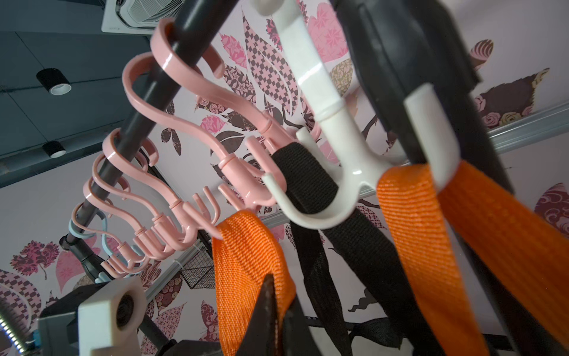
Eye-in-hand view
Input: How far do the fingertips need to slide left or right to match up with the strap located at (495, 220), in m?
Output: right 0.081 metres
Input: In the wrist image, what vertical offset does the strap located at (495, 220) have from the end effector's pointing axis, in m?
Output: up 0.039 metres
